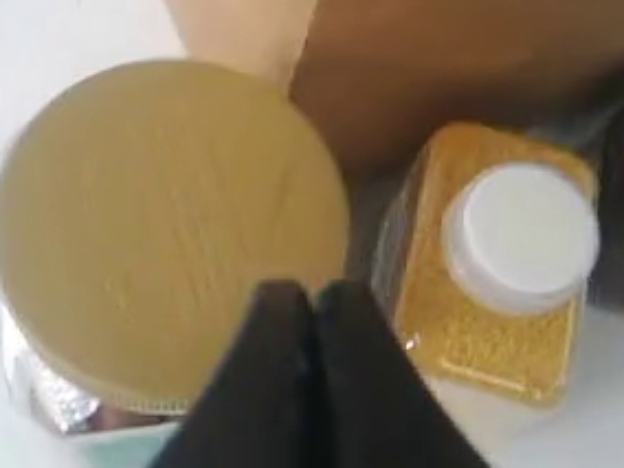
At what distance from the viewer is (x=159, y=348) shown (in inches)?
10.72

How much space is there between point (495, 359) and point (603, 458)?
0.512 ft

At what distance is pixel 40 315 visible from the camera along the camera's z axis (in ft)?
0.886

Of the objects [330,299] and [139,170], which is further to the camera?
[139,170]

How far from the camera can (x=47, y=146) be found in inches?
11.17

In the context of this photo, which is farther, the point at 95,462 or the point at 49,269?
the point at 95,462

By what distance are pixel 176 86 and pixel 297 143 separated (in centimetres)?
3.7

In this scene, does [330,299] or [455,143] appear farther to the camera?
[455,143]

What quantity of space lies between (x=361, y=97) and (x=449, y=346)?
0.315 ft

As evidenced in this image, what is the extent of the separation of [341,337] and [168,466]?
0.96 inches

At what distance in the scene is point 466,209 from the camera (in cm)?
29.8

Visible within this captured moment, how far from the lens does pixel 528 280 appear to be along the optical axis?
0.292 meters

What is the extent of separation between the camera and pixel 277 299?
0.112 meters

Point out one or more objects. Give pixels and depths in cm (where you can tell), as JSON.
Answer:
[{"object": "yellow-grain bottle", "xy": [495, 277], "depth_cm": 29.2}, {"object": "clear jar", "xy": [161, 209]}]

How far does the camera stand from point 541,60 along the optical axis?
37.3 centimetres

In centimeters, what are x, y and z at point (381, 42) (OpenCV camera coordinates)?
(2.1, -5.8, 32.6)

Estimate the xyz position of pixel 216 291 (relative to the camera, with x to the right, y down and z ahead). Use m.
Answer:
(-0.024, 0.014, 0.278)

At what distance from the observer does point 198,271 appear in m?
0.279
